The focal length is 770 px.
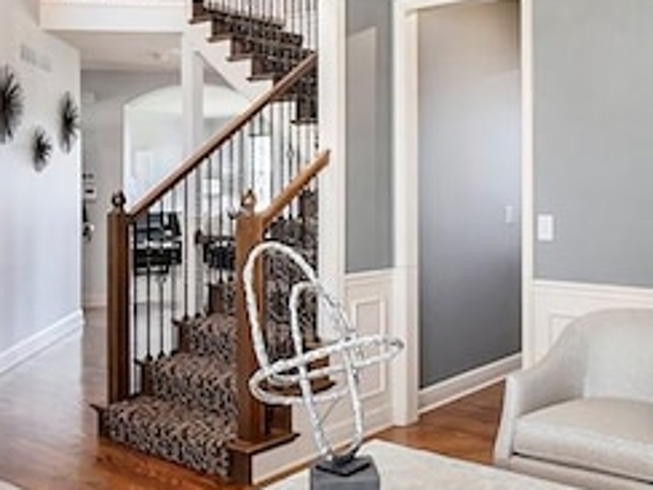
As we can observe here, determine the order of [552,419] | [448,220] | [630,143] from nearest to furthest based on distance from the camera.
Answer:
1. [552,419]
2. [630,143]
3. [448,220]

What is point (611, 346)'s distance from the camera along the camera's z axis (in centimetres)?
316

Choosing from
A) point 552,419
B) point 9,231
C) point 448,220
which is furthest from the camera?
point 9,231

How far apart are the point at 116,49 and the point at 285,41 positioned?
2.02 meters

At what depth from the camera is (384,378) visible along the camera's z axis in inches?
175

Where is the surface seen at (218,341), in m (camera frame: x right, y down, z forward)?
(-0.58, 0.53, 4.57)

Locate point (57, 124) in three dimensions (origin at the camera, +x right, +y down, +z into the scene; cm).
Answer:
(-230, -108, 713)

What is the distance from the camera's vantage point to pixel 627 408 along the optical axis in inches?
113

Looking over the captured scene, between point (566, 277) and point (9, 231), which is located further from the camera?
point (9, 231)

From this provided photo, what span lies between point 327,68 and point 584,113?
139 cm

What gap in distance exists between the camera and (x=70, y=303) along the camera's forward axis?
7.90 meters

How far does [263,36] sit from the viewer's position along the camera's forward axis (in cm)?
648

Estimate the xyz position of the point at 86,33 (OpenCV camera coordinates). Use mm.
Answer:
(-1994, -1826, 6842)

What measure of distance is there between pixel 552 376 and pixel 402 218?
156cm

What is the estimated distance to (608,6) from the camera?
3496 mm

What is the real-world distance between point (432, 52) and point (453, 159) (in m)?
0.69

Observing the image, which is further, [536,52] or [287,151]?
[287,151]

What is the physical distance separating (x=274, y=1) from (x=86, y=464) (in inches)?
185

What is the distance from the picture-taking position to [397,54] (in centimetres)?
434

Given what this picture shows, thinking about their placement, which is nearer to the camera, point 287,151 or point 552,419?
point 552,419

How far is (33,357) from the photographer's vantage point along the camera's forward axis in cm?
660

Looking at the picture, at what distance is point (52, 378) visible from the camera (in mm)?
5865

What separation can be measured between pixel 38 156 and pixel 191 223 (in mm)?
1779
